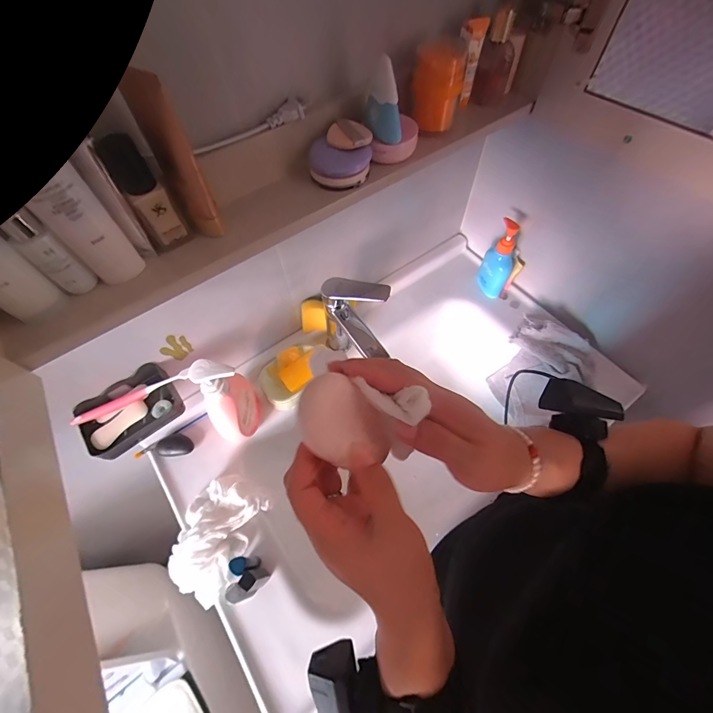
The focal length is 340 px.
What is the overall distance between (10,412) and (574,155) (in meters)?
0.730

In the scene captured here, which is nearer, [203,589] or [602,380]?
[203,589]

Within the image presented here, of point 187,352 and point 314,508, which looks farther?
point 187,352

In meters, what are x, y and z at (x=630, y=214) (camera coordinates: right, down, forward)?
(0.404, -0.210, 0.509)

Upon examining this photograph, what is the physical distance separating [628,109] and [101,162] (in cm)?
58.8

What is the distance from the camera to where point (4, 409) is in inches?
10.29

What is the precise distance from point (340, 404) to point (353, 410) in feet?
0.036

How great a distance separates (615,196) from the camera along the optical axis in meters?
0.505

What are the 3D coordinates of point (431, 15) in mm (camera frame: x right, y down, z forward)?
(87, -394, 399)

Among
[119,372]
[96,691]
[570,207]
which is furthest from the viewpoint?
[119,372]

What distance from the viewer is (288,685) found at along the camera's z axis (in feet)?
1.513

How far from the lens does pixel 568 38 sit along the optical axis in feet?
1.402

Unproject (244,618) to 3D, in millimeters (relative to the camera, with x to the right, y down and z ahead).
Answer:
(-160, 372, 490)

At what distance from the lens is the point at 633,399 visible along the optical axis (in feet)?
2.111

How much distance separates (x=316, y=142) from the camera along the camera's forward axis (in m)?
0.409

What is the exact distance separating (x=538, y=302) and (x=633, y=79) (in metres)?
0.407

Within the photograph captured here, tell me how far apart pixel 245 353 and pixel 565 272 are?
638 millimetres

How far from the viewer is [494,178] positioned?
2.203 feet

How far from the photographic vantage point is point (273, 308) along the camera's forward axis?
0.628m

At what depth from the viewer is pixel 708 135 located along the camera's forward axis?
0.390 metres

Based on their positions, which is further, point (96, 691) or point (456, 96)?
point (456, 96)

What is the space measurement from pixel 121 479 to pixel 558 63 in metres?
1.229

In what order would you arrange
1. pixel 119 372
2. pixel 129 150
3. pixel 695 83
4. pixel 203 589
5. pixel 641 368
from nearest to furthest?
1. pixel 129 150
2. pixel 695 83
3. pixel 203 589
4. pixel 641 368
5. pixel 119 372
